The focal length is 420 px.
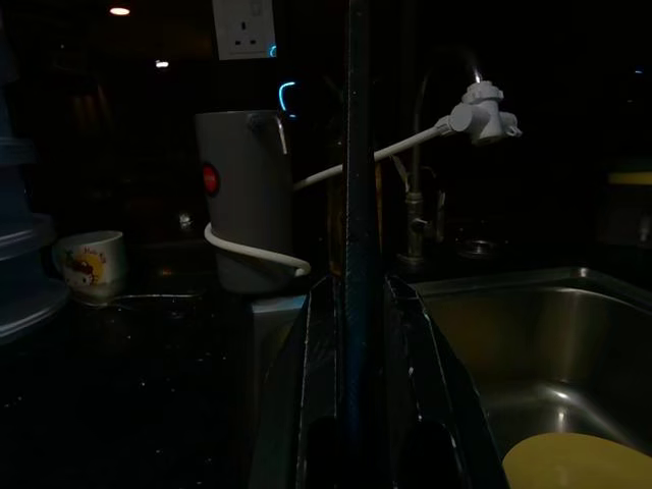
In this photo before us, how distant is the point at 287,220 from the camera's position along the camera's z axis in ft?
1.903

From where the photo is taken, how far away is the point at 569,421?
0.609m

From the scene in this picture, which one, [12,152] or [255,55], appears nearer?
[12,152]

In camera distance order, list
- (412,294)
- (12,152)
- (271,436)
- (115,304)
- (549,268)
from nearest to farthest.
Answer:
(271,436)
(412,294)
(12,152)
(115,304)
(549,268)

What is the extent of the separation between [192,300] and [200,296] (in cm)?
1.4

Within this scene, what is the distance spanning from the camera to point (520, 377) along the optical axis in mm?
652

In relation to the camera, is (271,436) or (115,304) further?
(115,304)

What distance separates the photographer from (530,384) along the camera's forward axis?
64.9cm

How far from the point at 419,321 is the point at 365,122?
0.060 metres

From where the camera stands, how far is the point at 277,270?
574mm

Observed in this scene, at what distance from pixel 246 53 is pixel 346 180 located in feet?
1.856

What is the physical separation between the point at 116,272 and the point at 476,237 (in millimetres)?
582

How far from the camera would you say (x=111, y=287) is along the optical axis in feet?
1.905

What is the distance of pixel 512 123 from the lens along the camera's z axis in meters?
0.455

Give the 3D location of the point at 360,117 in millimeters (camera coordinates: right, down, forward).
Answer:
(9, -35, 115)

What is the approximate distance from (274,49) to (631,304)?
0.621 metres

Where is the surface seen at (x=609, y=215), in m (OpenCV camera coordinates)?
(0.487, -0.047, 0.709)

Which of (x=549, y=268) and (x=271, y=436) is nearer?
(x=271, y=436)

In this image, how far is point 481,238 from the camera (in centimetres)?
72.6

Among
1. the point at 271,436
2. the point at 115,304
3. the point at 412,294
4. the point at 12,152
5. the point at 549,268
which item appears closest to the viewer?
the point at 271,436

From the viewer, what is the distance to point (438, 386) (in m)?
0.068

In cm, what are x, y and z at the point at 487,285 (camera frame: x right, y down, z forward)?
(24.2, 6.6, 62.8)

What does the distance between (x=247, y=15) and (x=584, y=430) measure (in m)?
0.766
